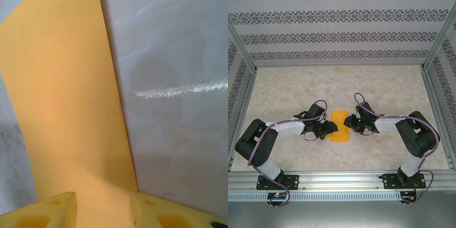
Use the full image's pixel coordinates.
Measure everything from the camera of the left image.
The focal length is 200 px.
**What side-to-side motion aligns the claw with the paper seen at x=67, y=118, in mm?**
Left 20 mm.

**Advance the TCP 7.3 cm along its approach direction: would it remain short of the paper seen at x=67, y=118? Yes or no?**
No.

